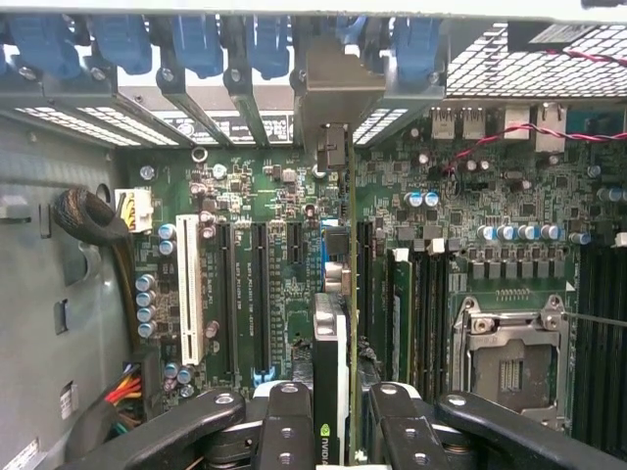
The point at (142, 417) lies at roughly 0.211 meters from the camera.
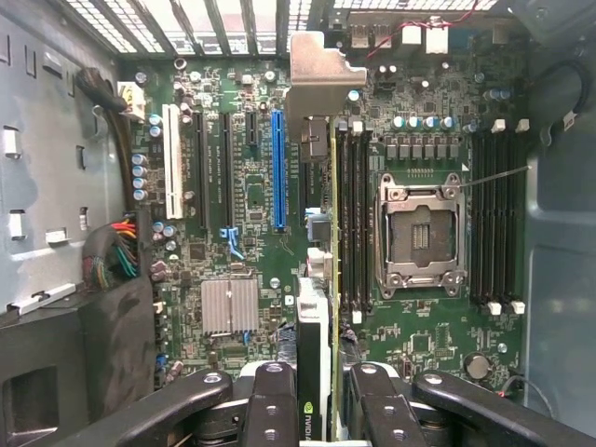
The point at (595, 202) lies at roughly 0.244 meters from the camera.
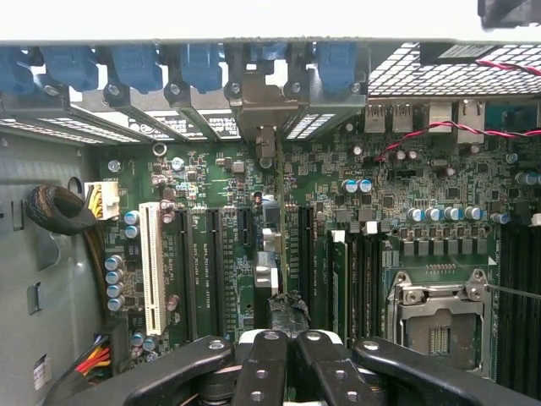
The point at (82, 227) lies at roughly 0.173 meters from the camera.
